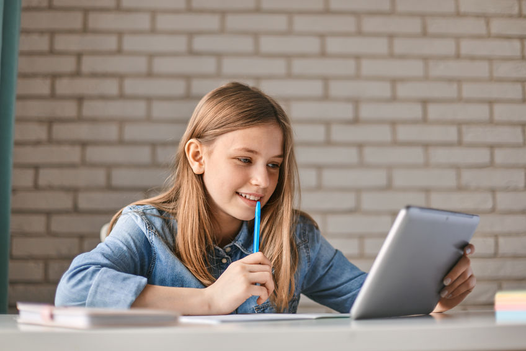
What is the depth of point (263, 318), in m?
0.810
